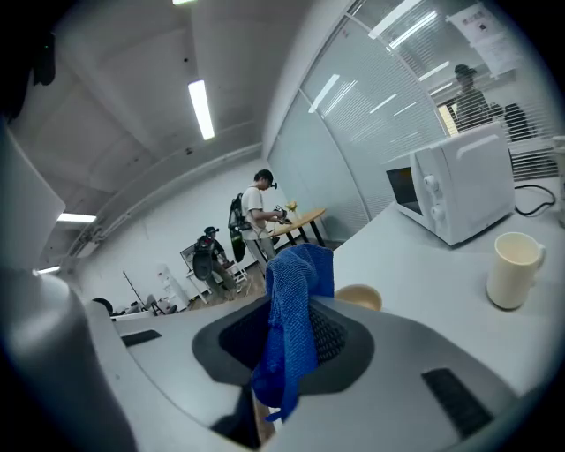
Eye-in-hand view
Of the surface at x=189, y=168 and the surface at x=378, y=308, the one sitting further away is the surface at x=189, y=168.
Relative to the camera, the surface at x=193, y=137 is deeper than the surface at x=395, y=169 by 195.1 cm.
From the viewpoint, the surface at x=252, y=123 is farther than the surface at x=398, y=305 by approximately 253.4 cm.
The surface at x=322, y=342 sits 6.6 cm from the camera.
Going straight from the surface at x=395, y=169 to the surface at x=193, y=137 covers 365.0 cm.
